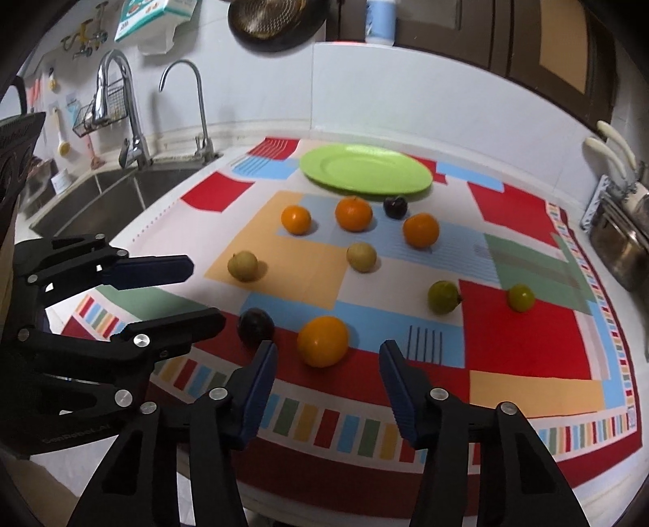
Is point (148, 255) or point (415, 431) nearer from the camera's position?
point (415, 431)

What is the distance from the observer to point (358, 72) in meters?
0.361

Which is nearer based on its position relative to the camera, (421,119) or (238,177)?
(238,177)

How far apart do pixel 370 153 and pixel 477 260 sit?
29.9cm

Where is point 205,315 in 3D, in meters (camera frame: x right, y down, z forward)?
(-0.059, 0.018, 0.110)

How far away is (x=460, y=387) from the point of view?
151 mm

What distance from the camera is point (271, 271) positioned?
226 mm

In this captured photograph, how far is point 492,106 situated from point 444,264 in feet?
1.280

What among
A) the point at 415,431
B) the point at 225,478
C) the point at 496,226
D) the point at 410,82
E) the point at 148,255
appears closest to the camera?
the point at 225,478

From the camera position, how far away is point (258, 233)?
264 mm

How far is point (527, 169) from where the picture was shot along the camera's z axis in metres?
0.379

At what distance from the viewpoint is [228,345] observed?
0.170 meters

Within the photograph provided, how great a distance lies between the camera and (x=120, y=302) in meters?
0.187

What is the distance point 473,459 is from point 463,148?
20.68 inches

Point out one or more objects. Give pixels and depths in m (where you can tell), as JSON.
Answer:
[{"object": "large orange", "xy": [323, 341], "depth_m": 0.149}, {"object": "lime-green plate", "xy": [365, 168], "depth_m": 0.397}, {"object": "dark plum", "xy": [254, 326], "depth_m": 0.158}, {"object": "steel sink", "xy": [102, 195]}]

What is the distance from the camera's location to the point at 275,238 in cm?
25.9

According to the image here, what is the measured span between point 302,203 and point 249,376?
0.865 feet

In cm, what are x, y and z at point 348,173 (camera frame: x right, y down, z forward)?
(3.3, -17.0, 38.0)
